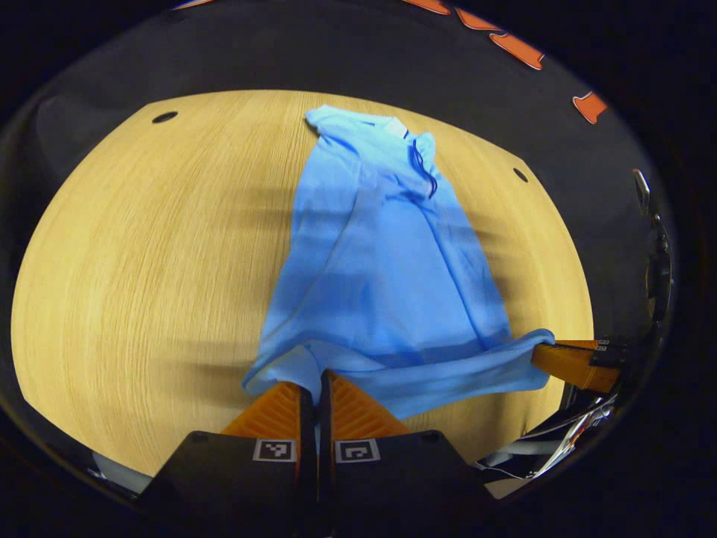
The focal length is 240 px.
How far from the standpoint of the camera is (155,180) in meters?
0.203

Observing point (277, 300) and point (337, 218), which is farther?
point (337, 218)

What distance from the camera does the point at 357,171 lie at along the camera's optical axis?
270 mm

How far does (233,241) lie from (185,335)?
0.346 ft

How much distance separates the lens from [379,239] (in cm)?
22.9

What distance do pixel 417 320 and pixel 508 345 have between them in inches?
4.66

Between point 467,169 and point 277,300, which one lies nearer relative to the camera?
point 277,300

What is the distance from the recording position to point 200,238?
188mm

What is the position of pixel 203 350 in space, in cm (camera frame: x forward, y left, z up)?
(14.6, 11.7, -7.3)

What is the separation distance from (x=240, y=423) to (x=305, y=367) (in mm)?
60

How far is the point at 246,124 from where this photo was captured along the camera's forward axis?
299 mm

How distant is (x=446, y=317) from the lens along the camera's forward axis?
8.40 inches

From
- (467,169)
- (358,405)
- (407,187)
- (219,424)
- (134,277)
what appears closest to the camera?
(358,405)

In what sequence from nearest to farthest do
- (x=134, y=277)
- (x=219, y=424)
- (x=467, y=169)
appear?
(x=219, y=424)
(x=134, y=277)
(x=467, y=169)

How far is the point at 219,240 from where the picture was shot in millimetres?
192

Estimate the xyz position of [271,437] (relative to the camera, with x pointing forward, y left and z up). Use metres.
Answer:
(0.067, 0.030, -0.075)

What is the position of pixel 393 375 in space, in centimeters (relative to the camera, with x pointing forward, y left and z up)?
(15.8, -2.8, -8.7)

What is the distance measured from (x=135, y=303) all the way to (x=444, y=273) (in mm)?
301

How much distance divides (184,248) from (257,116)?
327mm

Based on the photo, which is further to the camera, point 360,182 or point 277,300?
point 360,182

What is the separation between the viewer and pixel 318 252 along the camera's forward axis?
0.206 m

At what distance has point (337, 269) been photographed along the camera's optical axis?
198 mm

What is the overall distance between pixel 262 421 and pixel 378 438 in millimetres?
50
